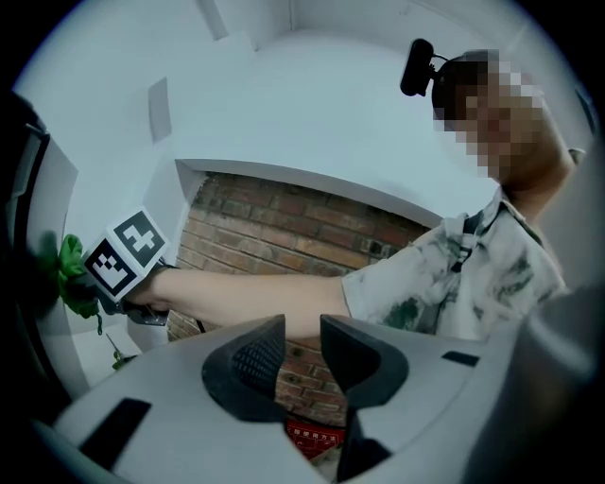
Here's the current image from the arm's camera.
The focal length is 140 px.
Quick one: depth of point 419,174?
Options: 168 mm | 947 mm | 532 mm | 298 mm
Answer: 298 mm
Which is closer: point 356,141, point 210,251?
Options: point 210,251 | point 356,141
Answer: point 356,141
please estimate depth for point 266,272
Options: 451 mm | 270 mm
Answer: 451 mm
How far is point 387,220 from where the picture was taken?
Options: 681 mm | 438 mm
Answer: 438 mm
